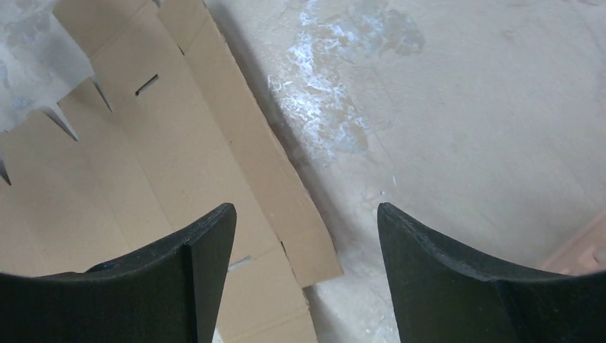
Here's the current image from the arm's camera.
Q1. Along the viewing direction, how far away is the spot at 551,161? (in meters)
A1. 0.209 meters.

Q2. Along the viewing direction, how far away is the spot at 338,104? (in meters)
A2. 0.239 meters.

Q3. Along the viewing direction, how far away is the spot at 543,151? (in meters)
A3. 0.210 meters.

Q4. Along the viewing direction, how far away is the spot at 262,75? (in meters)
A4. 0.251 meters.

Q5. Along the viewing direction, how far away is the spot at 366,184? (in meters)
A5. 0.238 meters.

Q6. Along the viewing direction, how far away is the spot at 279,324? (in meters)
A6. 0.260 meters.

